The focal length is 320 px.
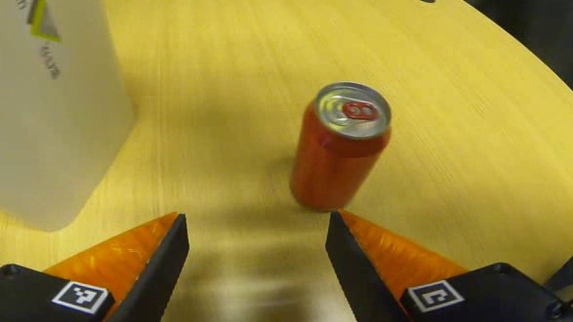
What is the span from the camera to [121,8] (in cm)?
43.8

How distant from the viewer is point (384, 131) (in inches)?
7.44

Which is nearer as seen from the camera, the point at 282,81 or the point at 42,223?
the point at 42,223

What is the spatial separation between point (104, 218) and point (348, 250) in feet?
0.70

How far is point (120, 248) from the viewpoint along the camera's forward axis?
0.370 feet

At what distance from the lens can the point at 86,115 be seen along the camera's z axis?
0.21 m

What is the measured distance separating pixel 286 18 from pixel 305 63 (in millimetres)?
133

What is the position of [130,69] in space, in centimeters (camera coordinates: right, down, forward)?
(-20.2, -12.6, 35.0)

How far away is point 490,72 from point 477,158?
22.9 centimetres

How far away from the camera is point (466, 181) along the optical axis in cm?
29.1

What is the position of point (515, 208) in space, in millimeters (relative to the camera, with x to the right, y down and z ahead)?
(245, 75, 269)

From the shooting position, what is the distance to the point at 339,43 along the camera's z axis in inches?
16.44

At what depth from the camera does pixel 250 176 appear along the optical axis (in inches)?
11.13

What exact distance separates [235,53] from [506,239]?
0.41 meters

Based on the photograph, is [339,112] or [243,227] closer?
[339,112]

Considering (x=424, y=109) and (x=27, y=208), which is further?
(x=424, y=109)

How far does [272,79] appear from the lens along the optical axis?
0.36 meters
